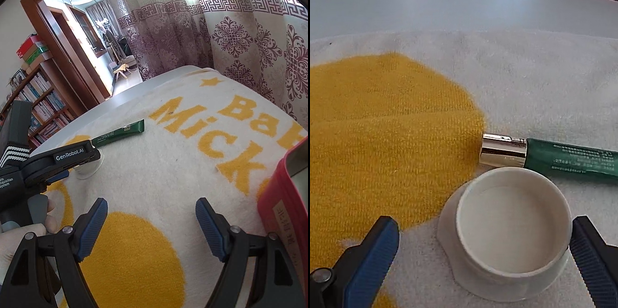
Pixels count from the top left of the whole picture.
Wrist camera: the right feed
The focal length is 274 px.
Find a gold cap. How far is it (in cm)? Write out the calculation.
Location: (503, 151)
Edge pixels: (481, 148), (526, 155)
Size in pixels = sqrt((526 - 481)**2 + (155 - 148)**2) = 46 px
Real size ~ 2.3 cm
Distance = focal length * real size / size in pixels = 274 * 2.3 / 46 = 13.7 cm
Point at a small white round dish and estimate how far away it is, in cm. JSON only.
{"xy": [514, 229], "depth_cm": 11.4}
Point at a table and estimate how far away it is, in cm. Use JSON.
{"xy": [435, 7], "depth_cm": 24.6}
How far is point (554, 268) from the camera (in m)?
0.117
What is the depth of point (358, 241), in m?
0.116
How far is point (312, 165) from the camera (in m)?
0.132
